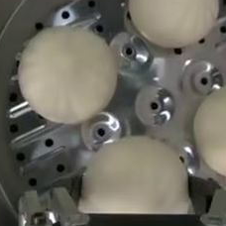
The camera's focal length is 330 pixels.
How do the held baozi near (134, 175) and the tray near (155, 105) compare, which is closer to the camera?
It looks like the held baozi is nearer.
What is the depth value of point (221, 145) in cm?
24.7 centimetres, roughly.
How far apart, point to point, are the held baozi near (134, 175) and point (174, 53) in cm?
The distance is about 11.7 centimetres.
i need the depth for point (174, 53)
I need it in cm.
I'd estimate 28.5 centimetres.
What is the distance between the camera and point (190, 0) in cm?
Its depth is about 24.5 centimetres.
Judging by depth only, is point (138, 185) nearer to the viewer than point (176, 42)?
yes
